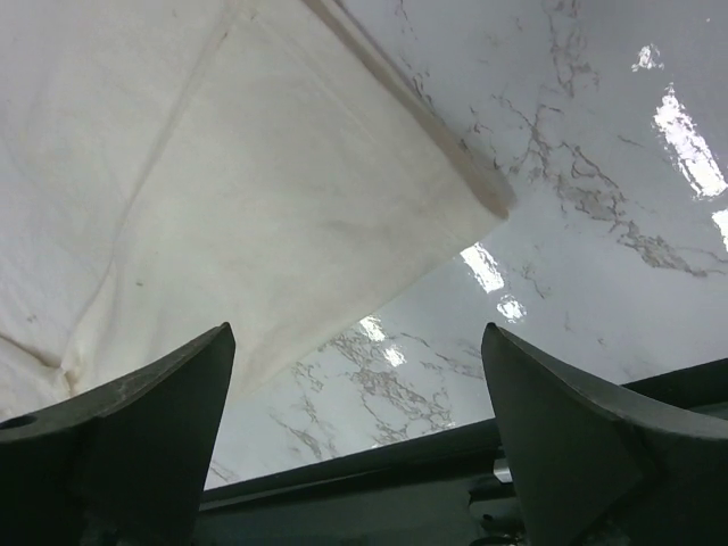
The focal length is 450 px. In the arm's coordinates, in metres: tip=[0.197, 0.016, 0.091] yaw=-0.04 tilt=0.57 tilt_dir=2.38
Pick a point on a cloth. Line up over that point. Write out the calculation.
Cloth: pixel (218, 162)
Where the gripper would land: (431, 241)
Gap right in the image: about -0.122 m
Gap up in the image: about 0.026 m
Image right, in the arm's axes = (cos(yaw), sin(yaw)) = (cos(-0.04), sin(-0.04)) = (0.999, -0.040)
Image up, in the arm's axes = (-sin(yaw), cos(yaw)) = (0.040, 0.999)
Move = gap right * image right + gap up * image up = -0.122 * (0.999, -0.040) + 0.026 * (0.040, 0.999) = (-0.121, 0.031) m
Goal = tip + move = (0.197, 0.016) + (-0.121, 0.031) = (0.076, 0.047) m
Length of the move = sqrt((-0.121)^2 + 0.031^2) = 0.125 m
Lined up before moving (within 0.02 m)? 0.125 >= 0.02, so no
